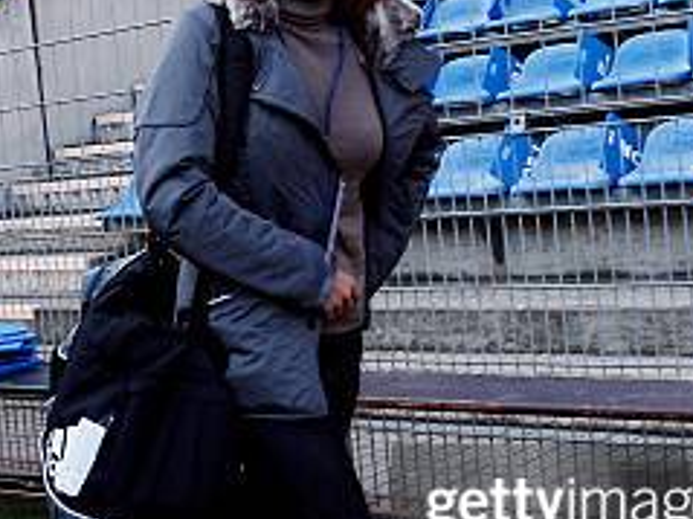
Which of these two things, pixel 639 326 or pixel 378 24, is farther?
pixel 639 326

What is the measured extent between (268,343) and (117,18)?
2453 mm

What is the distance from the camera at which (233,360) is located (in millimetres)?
2370

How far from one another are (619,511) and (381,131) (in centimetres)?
188

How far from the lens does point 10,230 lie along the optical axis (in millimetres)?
4890

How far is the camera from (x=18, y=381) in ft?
15.1

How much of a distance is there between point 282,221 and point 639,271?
1.95 meters

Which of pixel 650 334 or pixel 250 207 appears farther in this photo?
pixel 650 334

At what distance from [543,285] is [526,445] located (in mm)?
451

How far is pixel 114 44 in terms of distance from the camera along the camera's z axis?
15.1ft

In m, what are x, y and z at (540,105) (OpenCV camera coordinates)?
(0.76, -0.60, 5.86)

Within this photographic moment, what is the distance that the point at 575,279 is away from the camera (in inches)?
165

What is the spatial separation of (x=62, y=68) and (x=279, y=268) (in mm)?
2615

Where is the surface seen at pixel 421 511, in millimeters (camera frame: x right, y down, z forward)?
(221, 743, 4284)

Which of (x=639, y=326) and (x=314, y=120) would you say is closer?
(x=314, y=120)

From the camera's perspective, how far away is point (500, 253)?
4261 mm

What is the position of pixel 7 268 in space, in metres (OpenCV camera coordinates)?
(-1.15, 0.03, 4.89)

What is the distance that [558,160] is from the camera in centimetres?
513

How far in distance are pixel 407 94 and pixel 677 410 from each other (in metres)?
1.10

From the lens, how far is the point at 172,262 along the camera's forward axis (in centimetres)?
251

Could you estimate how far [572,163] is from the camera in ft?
16.7
